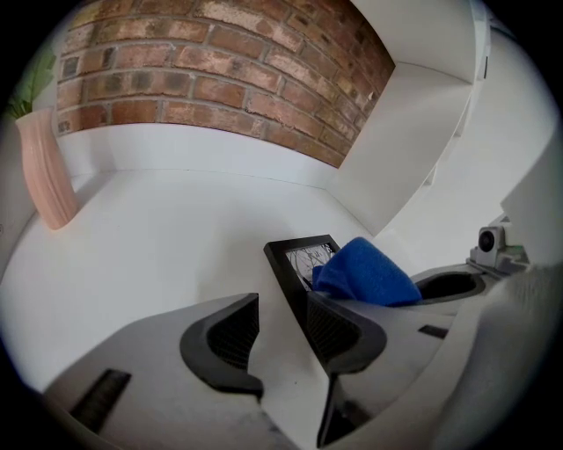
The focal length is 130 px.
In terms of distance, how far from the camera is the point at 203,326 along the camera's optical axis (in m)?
0.050

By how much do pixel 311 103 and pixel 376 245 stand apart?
416mm

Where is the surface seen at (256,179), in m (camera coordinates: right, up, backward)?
(-0.055, 0.100, -0.281)

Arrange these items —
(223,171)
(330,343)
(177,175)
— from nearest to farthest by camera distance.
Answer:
1. (330,343)
2. (177,175)
3. (223,171)

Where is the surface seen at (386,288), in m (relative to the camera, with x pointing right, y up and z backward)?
(0.066, -0.040, -0.066)

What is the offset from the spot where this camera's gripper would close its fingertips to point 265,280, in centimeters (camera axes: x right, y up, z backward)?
(-2.4, -0.1, -1.3)

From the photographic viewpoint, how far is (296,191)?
320 millimetres

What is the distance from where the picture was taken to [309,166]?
1.125ft

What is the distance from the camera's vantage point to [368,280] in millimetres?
72

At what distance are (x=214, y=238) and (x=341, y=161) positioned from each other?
0.555 m

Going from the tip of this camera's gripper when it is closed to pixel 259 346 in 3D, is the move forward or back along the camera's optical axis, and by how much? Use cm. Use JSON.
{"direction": "back", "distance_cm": 3.1}

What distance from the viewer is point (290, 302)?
11.1 cm

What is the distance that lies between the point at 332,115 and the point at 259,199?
373 mm

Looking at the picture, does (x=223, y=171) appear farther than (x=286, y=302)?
Yes

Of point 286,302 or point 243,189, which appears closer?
point 286,302

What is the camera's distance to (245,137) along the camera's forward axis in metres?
0.227

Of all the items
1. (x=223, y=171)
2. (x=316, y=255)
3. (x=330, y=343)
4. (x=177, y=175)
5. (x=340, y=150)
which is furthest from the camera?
(x=340, y=150)

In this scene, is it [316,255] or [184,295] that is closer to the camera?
[184,295]

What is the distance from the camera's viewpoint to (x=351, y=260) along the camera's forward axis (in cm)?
8.4

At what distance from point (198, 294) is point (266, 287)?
0.197ft

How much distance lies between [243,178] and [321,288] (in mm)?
245

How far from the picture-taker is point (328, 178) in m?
0.410

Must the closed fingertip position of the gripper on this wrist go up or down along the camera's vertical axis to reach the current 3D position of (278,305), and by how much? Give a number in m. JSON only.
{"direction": "down", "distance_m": 0.019}

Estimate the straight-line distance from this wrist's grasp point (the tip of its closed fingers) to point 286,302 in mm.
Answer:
20

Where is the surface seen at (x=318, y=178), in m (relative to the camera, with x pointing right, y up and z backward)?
(0.116, 0.143, -0.391)

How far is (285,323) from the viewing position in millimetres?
99

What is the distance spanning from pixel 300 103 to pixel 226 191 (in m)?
0.305
